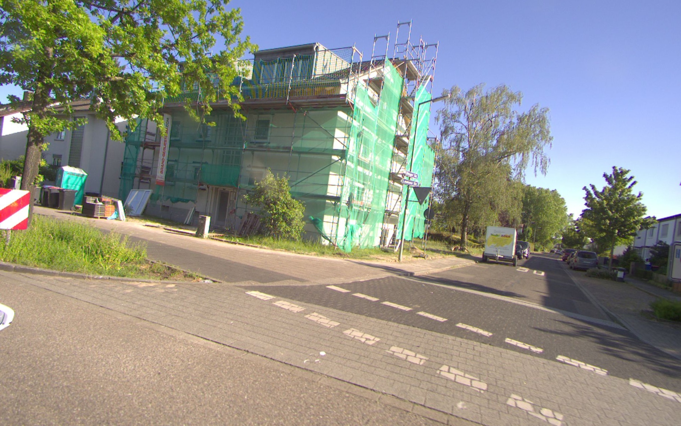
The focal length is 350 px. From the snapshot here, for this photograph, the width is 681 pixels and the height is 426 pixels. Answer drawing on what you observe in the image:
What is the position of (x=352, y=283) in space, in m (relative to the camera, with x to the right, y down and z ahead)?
(0.23, 1.35, 8.06)

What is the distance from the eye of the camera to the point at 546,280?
17679mm

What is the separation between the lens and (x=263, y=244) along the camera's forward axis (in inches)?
545

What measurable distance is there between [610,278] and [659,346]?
21.5 m

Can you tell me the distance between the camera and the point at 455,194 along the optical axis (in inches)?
1424

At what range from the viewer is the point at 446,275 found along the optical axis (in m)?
13.3

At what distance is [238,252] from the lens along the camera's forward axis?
10798 millimetres

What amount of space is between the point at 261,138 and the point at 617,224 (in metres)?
23.8

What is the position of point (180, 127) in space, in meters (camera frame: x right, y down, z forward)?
(-9.42, -5.32, 20.45)

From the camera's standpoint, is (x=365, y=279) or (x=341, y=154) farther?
(x=341, y=154)

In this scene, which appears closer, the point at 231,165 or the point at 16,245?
the point at 16,245

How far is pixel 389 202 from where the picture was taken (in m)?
23.4

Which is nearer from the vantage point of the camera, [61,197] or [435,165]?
[61,197]

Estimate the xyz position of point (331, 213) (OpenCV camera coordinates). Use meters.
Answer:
(-0.50, -0.40, 17.07)

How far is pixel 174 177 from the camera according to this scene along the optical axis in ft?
67.9

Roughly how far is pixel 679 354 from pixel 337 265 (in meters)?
7.54

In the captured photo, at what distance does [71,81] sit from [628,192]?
100ft

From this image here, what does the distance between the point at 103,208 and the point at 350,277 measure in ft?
42.9

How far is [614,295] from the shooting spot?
1512 cm

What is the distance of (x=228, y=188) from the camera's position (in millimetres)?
19074

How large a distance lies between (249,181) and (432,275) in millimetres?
11166

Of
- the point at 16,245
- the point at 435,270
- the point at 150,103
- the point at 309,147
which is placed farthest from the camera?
the point at 309,147

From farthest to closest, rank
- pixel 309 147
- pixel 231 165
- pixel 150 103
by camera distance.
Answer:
1. pixel 231 165
2. pixel 309 147
3. pixel 150 103
